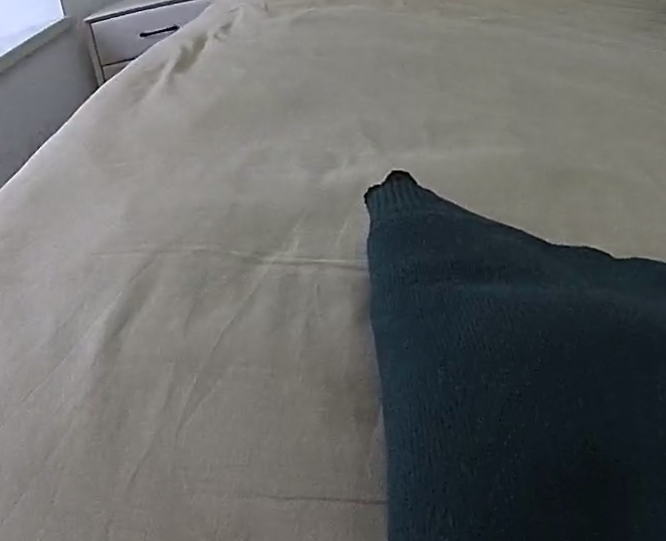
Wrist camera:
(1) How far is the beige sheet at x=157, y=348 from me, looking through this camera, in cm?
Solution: 27.2 cm
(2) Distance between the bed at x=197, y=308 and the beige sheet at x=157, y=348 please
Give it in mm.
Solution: 30 mm
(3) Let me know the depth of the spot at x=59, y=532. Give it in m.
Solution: 0.197 m
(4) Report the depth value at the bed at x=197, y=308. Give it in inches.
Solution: 11.5 in
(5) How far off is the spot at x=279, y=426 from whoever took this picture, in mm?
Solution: 227 mm
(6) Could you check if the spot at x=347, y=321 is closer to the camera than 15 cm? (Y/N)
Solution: N
